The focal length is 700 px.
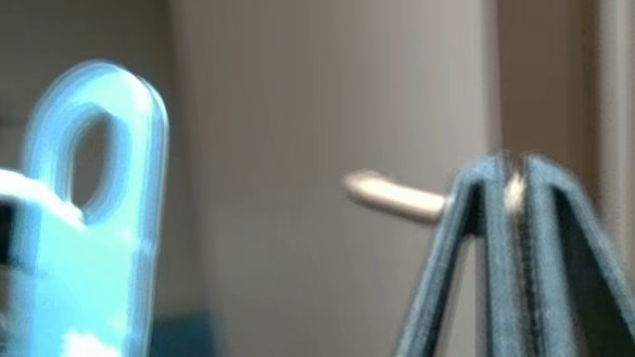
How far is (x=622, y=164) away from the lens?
1.111ft

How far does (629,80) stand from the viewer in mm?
338

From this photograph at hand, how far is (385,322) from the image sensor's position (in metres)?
0.619

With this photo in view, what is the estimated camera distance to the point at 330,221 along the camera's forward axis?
71.3 cm

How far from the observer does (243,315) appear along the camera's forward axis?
1080 mm

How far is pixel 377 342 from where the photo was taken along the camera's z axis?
2.113 ft

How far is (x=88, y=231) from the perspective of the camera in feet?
1.005

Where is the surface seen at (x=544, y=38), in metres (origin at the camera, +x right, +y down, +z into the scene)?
(0.122, -0.076, 0.365)

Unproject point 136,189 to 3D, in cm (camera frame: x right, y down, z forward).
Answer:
(-6.9, 0.5, 29.2)

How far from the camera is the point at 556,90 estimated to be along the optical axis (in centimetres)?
35.8

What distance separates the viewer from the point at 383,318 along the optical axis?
623 mm
